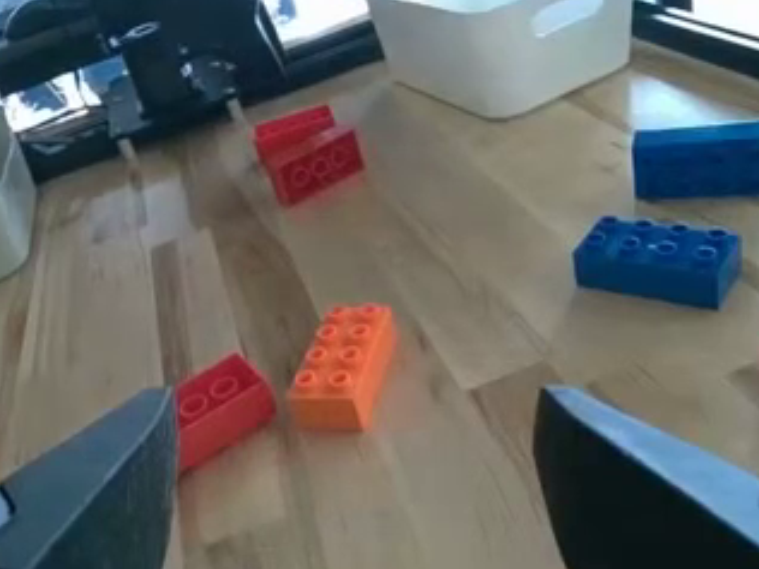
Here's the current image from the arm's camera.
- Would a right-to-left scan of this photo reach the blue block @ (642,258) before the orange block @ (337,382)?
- yes
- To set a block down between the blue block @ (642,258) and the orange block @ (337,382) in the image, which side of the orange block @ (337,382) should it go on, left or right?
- right
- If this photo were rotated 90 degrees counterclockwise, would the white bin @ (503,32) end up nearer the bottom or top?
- top
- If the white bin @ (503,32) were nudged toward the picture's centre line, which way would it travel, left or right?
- left
